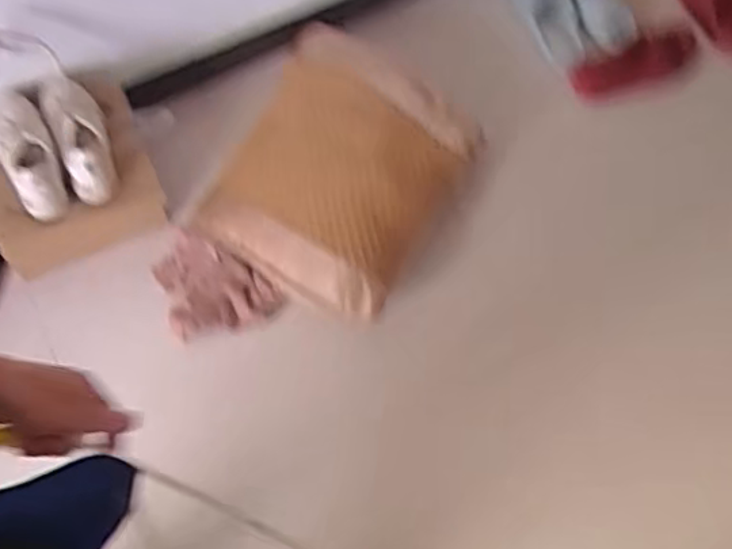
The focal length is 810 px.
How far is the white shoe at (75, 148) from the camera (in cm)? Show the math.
Edge pixels: (57, 75), (108, 203)
Actual size parallel to the image plane ~ 25.2 cm
Size in the image = sqrt((108 - 57)**2 + (203 - 75)**2) = 138 px
Distance = focal length * actual size / size in the image = 810 * 25.2 / 138 = 147.9 cm
